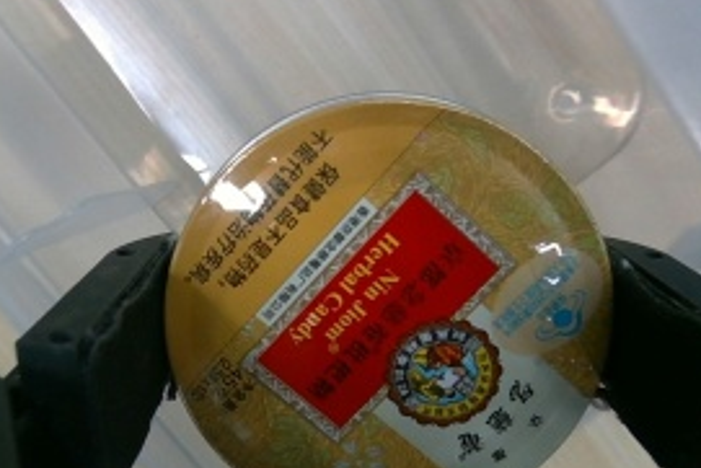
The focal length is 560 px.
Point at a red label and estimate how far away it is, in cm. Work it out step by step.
Position in the image: (420, 267)
Edge pixels: (301, 395), (456, 229)
Span in pixels = √((456 − 301)² + (395 − 229)²) = 227 px
True span ≈ 3.3 cm
Distance from the camera = focal length × true span ÷ span in pixels = 560 × 3.3 ÷ 227 = 8.1 cm
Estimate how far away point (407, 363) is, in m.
0.083
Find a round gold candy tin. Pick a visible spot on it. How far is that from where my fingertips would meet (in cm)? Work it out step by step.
Where the fingertips would meet: at (377, 267), depth ≈ 11.2 cm
Round gold candy tin: at (389, 288), depth ≈ 8.1 cm
Forward = object depth − fingertip depth = 8.1 − 11.2 = -3.1 cm
Right of the fingertips ≈ -0.1 cm
Down from the fingertips ≈ 0.1 cm
Straight-line distance = √(forward² + right² + down²) = √((-3.1)² + (-0.1)² + 0.1²) = 3.1 cm
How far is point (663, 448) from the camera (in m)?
0.077
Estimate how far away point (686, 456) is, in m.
0.072
